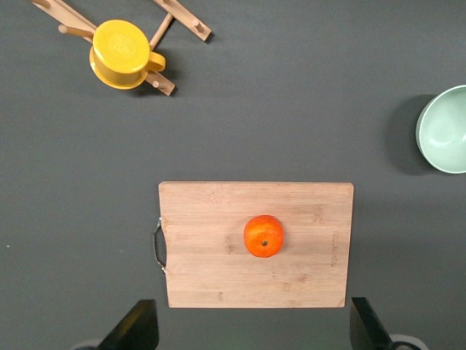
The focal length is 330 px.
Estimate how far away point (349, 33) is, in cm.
51.7
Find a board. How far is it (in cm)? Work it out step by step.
Location: (206, 242)
Endpoints: (166, 245), (349, 245)
Size in the image = 349 - 166 = 183 px
Real size ≈ 32.6 cm
Depth = focal length × real size / size in the image = 330 × 32.6 / 183 = 58.8 cm
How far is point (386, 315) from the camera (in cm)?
64.4
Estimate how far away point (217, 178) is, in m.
0.57
